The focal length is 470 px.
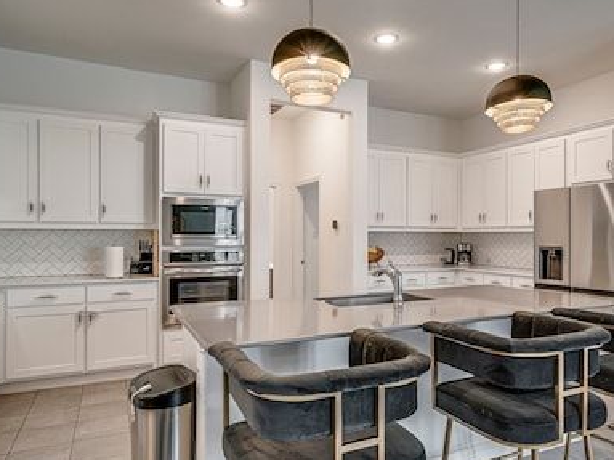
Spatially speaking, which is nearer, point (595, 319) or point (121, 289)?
point (595, 319)

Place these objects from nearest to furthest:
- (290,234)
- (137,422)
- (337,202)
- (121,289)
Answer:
(137,422)
(121,289)
(337,202)
(290,234)

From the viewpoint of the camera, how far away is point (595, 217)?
3.81 meters

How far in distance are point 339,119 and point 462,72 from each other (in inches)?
53.1

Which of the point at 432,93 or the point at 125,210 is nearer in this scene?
the point at 125,210

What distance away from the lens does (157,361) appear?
431 cm

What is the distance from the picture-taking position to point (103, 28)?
3.89m

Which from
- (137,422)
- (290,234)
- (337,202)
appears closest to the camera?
(137,422)

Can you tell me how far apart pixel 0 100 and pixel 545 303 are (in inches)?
185

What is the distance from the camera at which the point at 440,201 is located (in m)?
5.89

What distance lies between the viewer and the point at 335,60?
2.21 metres

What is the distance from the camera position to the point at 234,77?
4922 millimetres

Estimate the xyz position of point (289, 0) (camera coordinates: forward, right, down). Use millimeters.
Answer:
(3369, -115, -1618)

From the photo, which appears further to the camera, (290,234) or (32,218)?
(290,234)

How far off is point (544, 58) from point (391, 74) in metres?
1.43

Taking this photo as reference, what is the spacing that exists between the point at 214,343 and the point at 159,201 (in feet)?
9.31

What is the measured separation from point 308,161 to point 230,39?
2.24 metres

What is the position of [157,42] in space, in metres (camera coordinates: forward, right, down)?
(4.13, -1.25, -1.59)

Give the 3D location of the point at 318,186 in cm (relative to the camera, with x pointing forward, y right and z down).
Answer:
(583, 15, -53)

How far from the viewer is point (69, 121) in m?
4.32

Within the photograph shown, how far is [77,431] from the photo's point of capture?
128 inches

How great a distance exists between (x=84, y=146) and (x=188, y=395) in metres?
3.09

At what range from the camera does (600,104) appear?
181 inches
